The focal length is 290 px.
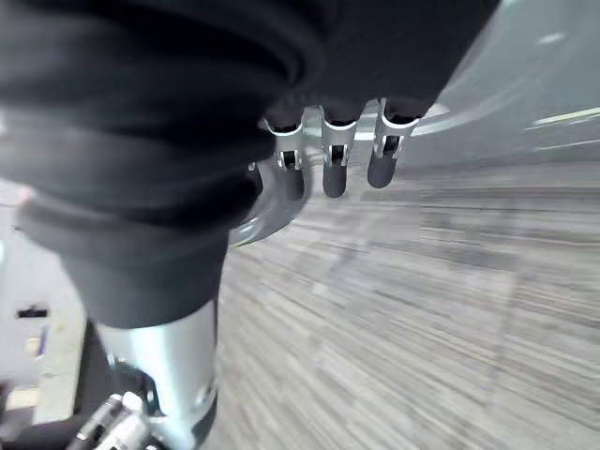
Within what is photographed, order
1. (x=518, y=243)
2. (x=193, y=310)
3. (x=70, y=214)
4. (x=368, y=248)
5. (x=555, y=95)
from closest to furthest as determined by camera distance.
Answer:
(x=70, y=214)
(x=193, y=310)
(x=555, y=95)
(x=518, y=243)
(x=368, y=248)

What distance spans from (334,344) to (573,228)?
0.604 metres

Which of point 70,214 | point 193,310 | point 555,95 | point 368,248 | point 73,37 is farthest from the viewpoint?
point 368,248

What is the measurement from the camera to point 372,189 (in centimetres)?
79.8

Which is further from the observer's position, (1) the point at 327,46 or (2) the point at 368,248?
(2) the point at 368,248

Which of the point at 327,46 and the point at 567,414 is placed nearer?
the point at 327,46

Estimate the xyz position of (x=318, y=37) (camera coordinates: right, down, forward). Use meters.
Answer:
(0.007, -0.041, 0.060)

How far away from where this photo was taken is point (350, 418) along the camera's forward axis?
2.550ft

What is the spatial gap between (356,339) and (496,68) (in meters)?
0.654

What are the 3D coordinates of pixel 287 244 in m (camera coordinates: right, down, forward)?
(0.004, 0.019, 1.158)

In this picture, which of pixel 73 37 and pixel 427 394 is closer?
pixel 73 37

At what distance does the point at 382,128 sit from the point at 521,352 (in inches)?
20.80

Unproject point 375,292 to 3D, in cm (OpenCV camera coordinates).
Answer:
(22.6, 13.6, 74.9)

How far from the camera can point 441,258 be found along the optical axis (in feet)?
1.994

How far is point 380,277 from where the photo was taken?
742 millimetres

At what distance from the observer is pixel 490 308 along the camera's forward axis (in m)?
0.519

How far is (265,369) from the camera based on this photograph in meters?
1.199

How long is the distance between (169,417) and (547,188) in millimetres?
595

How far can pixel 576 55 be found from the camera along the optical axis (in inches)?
10.13

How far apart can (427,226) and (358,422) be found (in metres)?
0.519

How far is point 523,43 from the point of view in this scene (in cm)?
25.9

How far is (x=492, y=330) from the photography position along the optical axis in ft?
1.680

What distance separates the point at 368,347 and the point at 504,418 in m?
0.306
